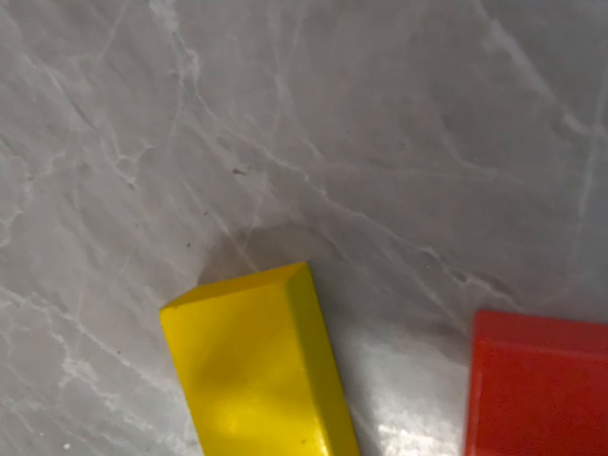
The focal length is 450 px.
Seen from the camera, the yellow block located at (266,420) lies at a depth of 10 cm.
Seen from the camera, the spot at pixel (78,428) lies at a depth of 14 cm.
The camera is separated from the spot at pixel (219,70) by 10 cm.
